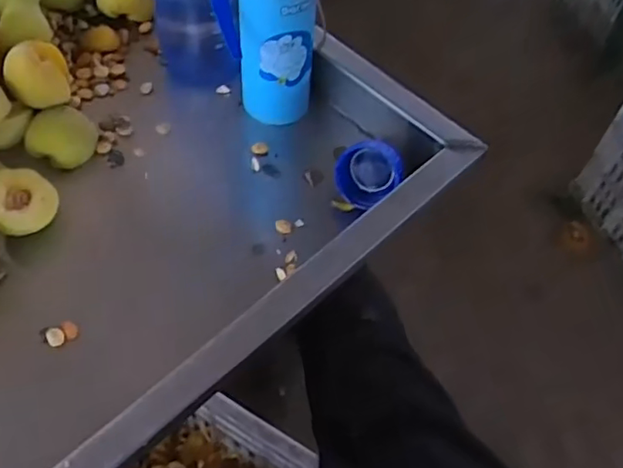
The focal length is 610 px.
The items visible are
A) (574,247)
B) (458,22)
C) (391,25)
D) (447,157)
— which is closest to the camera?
(447,157)

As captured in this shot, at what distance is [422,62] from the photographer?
158.5cm

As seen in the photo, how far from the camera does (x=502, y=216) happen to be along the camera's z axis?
1.276 metres

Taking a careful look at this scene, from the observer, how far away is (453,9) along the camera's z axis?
148.6 cm

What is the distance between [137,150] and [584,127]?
113.1 centimetres

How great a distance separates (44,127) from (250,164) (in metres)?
0.192

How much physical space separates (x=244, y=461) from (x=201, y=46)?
42.9cm

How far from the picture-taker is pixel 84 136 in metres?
0.571

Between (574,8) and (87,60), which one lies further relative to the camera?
(574,8)

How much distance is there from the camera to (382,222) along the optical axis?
488 millimetres

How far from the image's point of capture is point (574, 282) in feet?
3.763

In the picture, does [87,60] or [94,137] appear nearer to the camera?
[94,137]

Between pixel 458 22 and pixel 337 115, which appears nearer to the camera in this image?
pixel 337 115

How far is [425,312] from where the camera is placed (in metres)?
0.953

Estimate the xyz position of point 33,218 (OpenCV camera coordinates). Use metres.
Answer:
(-0.230, -0.012, 0.506)

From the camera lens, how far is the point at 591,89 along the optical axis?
4.419 feet

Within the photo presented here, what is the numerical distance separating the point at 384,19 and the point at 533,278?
0.852 m

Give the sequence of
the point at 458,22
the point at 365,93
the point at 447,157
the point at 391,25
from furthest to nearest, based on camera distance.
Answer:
the point at 391,25
the point at 458,22
the point at 365,93
the point at 447,157

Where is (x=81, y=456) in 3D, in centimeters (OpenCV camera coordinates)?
(-14.1, 13.6, 37.5)

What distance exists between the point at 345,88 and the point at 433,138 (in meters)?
0.108

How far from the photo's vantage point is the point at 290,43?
1.724ft

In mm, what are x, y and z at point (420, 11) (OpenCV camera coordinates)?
(281, -571, 1575)

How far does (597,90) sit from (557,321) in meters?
0.526
